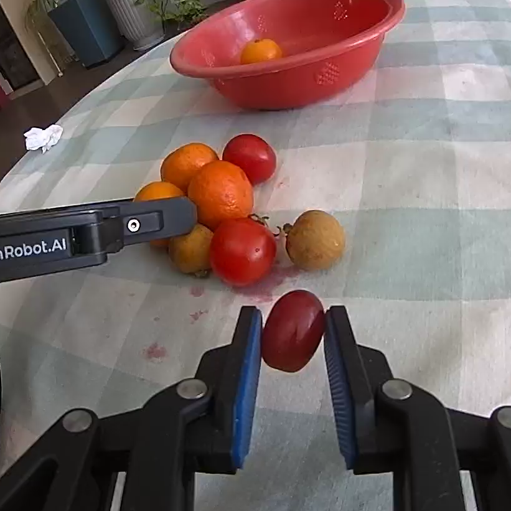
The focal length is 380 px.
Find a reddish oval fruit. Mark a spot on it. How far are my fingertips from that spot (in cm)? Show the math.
Where the fingertips would meet: pixel (293, 326), depth ~ 12.9 cm
Reddish oval fruit: pixel (294, 327), depth ~ 11.7 cm
Ahead = object depth - fingertip depth = 11.7 - 12.9 = -1.2 cm
Right of the fingertips ~ 0.0 cm
Down from the fingertips ~ -0.3 cm
Distance = sqrt(ahead**2 + right**2 + down**2) = sqrt((-1.2)**2 + 0.0**2 + (-0.3)**2) = 1.2 cm
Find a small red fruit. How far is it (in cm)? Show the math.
Location: (243, 245)
Opposite edges: (242, 218), (242, 285)
Size in pixels = 285 - 218 = 67 px
Actual size ~ 3.2 cm
Depth = focal length * actual size / size in pixels = 380 * 3.2 / 67 = 18.1 cm
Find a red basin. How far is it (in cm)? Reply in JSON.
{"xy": [328, 28], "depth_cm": 34.6}
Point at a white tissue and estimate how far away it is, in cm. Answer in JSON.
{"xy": [38, 138], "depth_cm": 35.7}
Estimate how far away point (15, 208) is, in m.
0.307
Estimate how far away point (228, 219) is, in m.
0.185
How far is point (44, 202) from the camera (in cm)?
29.4
